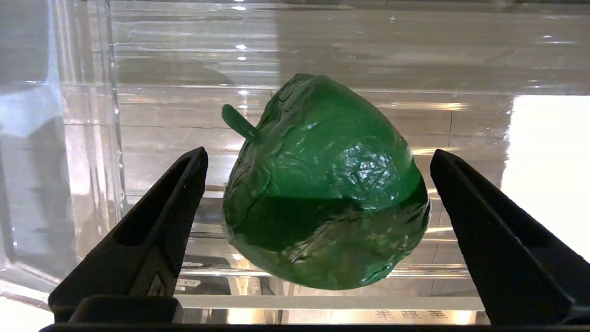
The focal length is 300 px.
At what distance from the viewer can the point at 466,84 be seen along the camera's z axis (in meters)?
0.212

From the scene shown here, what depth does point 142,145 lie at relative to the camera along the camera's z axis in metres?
0.233

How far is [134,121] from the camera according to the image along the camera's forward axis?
232 millimetres

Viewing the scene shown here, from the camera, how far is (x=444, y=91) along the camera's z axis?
0.215m

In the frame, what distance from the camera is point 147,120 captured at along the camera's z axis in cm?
23.1

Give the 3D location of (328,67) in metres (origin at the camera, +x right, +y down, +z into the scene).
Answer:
(0.023, -0.072, 0.214)

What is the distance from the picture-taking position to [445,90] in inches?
8.44

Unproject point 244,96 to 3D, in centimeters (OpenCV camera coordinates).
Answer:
(-3.9, -5.3, 22.2)

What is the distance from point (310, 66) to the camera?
215mm

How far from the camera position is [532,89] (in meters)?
0.204

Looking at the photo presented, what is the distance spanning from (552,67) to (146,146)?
0.983ft

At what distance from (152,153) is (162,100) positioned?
0.138 feet
